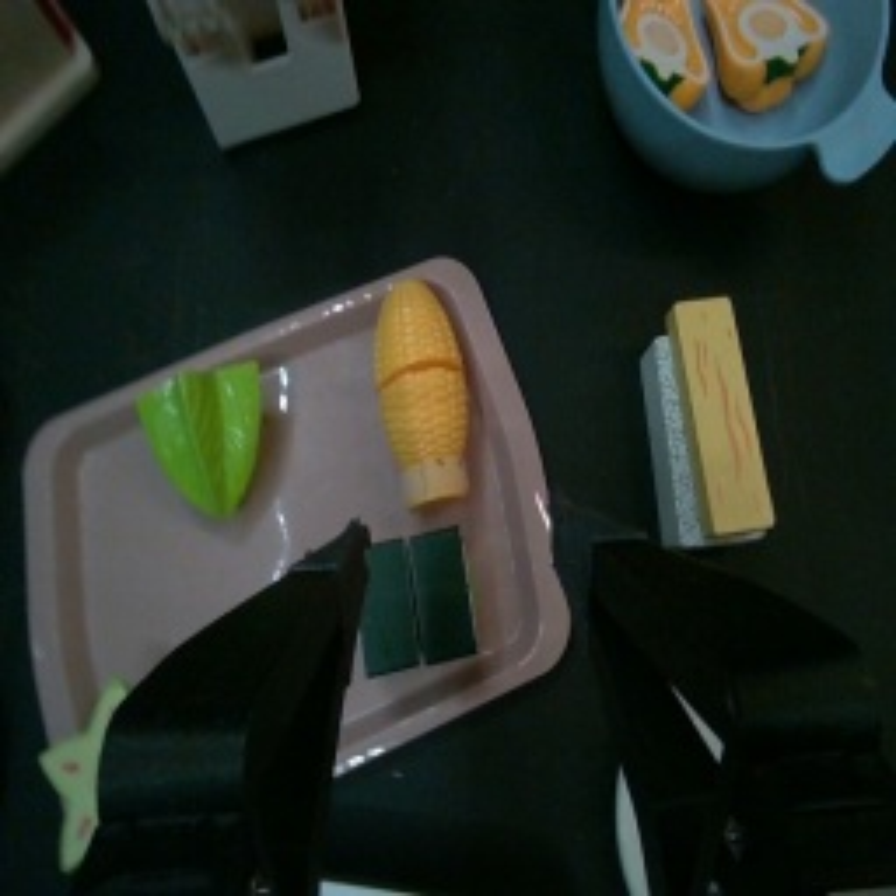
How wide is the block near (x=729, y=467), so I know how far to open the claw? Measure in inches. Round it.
1 inch
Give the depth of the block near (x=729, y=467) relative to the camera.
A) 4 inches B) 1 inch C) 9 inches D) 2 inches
C
